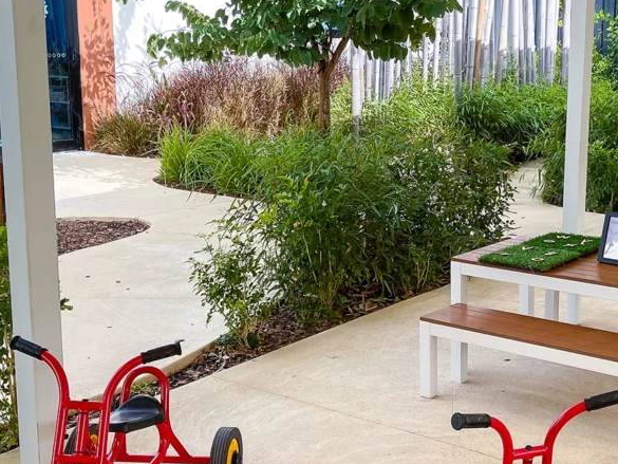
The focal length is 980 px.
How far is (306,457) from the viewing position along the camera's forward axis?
11.6 ft

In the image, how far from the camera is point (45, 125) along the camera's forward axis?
296 cm

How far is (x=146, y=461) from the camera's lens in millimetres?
3125

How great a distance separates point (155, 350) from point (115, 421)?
250 millimetres

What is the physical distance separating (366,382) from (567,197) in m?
1.95

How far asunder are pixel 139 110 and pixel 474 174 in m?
6.35

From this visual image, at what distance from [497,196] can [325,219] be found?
1.59 metres

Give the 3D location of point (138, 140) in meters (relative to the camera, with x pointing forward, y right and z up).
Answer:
(11.51, -2.00, 1.08)

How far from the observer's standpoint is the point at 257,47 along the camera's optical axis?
719cm

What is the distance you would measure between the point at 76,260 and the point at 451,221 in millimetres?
2527

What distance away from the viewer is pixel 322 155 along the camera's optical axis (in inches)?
224

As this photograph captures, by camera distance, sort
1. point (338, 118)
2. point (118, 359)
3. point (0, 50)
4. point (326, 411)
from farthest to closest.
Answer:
1. point (338, 118)
2. point (118, 359)
3. point (326, 411)
4. point (0, 50)

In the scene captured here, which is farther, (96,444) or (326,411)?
(326,411)

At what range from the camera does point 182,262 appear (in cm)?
649

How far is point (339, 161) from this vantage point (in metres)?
5.59

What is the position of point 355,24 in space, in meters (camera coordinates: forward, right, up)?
(6.72, 0.32, 1.41)

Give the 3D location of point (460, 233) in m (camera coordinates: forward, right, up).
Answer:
(6.12, 0.94, -0.01)

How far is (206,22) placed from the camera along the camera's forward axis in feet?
25.5

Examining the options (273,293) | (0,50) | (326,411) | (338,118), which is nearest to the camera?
(0,50)

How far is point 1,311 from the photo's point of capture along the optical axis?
344 cm

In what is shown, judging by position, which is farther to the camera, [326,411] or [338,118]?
[338,118]

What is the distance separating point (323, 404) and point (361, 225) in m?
1.73

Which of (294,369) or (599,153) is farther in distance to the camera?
(599,153)
